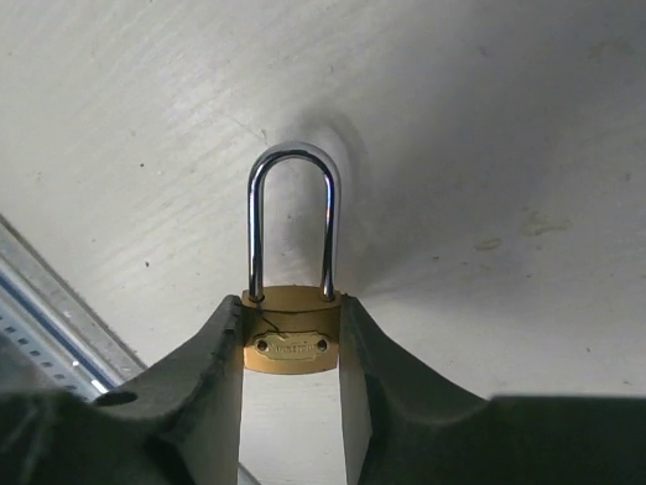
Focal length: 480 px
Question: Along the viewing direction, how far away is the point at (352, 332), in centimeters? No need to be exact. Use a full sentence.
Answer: In this image, the depth of the point at (352, 332) is roughly 11 cm.

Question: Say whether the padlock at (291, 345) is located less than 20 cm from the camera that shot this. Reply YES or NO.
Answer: YES.

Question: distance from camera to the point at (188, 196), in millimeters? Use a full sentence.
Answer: The point at (188, 196) lies at roughly 157 mm from the camera.

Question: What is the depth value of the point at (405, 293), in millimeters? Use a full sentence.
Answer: The z-distance from the camera to the point at (405, 293) is 148 mm.

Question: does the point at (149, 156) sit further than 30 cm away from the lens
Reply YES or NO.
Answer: NO.

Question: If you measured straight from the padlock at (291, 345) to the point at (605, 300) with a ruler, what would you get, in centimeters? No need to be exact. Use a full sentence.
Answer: The actual distance between the padlock at (291, 345) and the point at (605, 300) is close to 8 cm.

